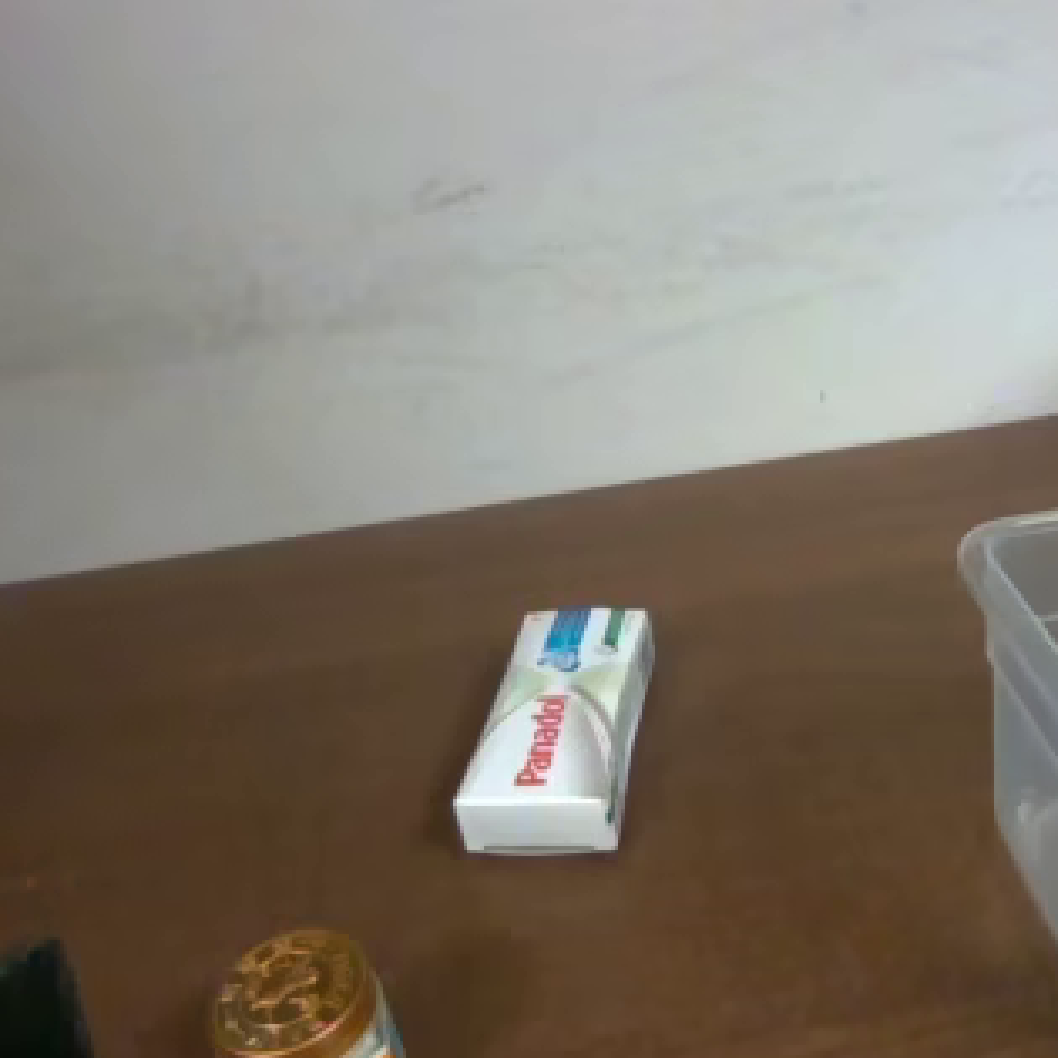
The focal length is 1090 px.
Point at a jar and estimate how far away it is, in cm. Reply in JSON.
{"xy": [307, 1046], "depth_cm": 24.7}
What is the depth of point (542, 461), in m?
0.615
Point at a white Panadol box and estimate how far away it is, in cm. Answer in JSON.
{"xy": [539, 804], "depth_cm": 35.0}
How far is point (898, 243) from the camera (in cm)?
57.3
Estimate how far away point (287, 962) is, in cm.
26.7
